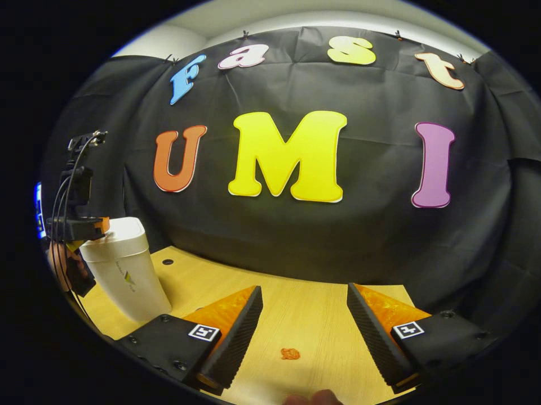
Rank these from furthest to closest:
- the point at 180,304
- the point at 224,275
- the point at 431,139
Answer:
the point at 224,275
the point at 180,304
the point at 431,139

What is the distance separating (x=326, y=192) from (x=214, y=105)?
563 millimetres

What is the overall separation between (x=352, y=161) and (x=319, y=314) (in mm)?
502

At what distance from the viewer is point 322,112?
0.449 m

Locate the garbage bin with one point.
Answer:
(123, 265)

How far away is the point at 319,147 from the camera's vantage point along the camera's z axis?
18.27 inches

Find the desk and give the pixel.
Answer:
(304, 320)

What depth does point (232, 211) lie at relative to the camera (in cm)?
59.6

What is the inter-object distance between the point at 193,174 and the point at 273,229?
14.86 inches

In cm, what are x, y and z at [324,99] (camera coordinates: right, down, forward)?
(14.6, -35.8, 44.6)

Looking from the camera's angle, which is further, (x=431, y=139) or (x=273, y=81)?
(x=273, y=81)

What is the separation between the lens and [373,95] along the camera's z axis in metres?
0.394

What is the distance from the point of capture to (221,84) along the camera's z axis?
571mm

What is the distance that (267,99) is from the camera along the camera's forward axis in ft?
1.671

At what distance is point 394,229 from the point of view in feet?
1.399

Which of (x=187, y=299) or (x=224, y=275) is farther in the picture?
(x=224, y=275)

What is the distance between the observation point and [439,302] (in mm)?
385

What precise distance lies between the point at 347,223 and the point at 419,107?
1.613 ft

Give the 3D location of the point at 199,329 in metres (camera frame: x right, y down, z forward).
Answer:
(-0.042, 0.074, 0.067)

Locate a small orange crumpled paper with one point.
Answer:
(289, 353)
